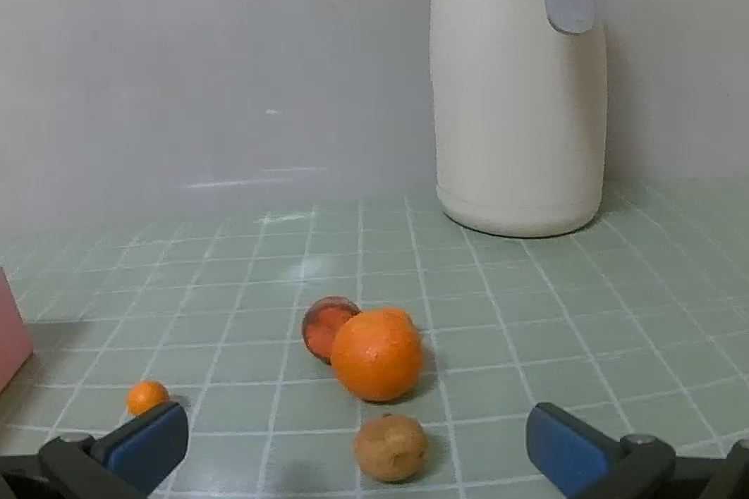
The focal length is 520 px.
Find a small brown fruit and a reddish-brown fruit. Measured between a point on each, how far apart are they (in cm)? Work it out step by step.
Small brown fruit: at (392, 447), depth ≈ 16.9 cm
Reddish-brown fruit: at (326, 325), depth ≈ 23.7 cm
Gap in the image plane ≈ 4.4 cm
Depth gap = 23.7 - 16.9 = 6.8 cm
Distance = √(gap in the image plane² + depth gap²) = √(4.4² + 6.8²) = 8.1 cm
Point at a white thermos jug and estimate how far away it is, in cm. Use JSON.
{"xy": [520, 86], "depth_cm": 30.0}
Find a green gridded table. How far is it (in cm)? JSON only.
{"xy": [654, 334], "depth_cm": 24.0}
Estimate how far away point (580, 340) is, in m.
0.25
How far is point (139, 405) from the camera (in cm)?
21.2
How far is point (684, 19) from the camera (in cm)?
37.6
